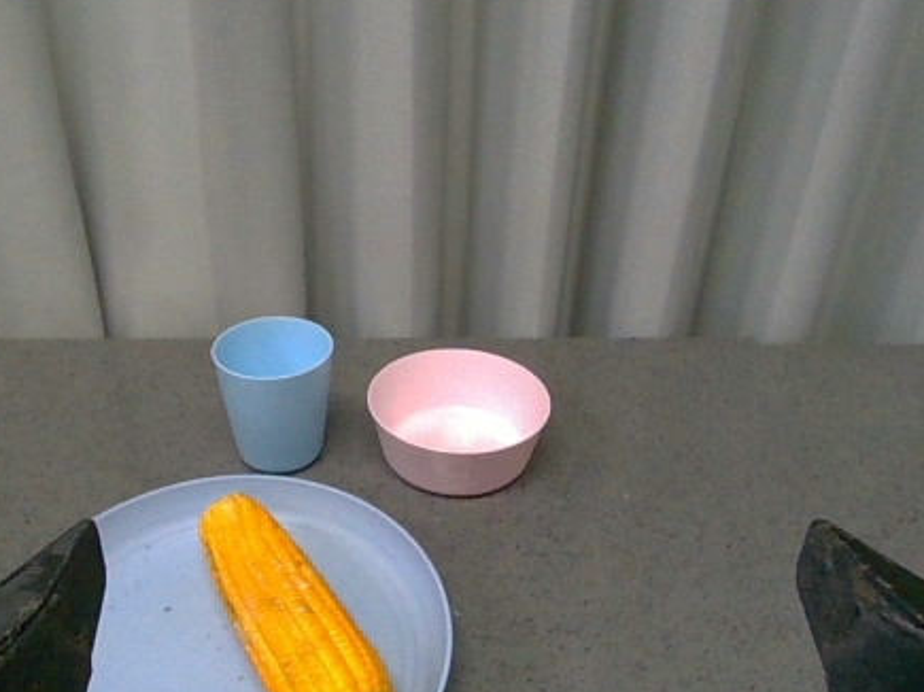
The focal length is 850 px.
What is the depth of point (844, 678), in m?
0.090
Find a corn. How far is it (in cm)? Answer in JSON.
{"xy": [317, 665], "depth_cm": 36.8}
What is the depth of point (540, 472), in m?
0.560
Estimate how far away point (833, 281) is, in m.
0.694
